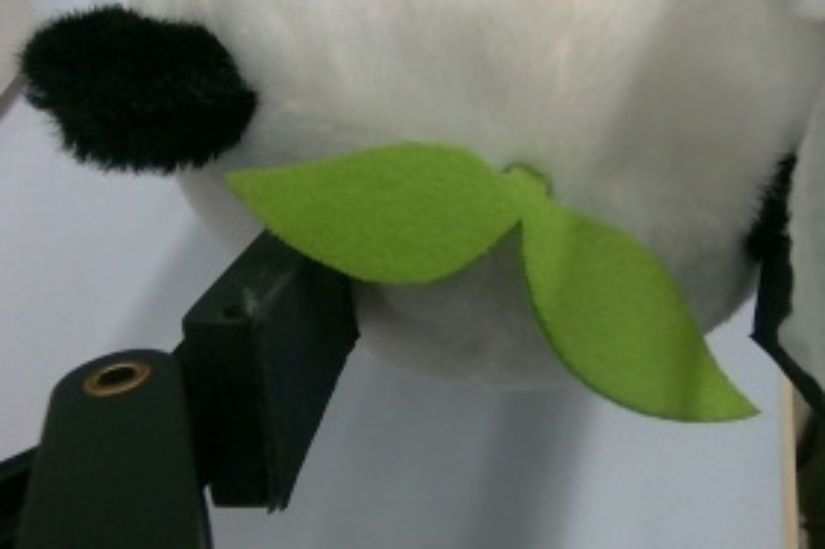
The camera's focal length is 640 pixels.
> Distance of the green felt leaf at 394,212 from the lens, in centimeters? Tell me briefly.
From the lens, the green felt leaf at 394,212 is about 7.0 cm away.
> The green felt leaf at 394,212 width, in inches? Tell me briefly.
The width across the green felt leaf at 394,212 works out to 0.6 in.
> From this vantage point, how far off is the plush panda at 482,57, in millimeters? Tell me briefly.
Relative to the camera, the plush panda at 482,57 sits at a depth of 84 mm.
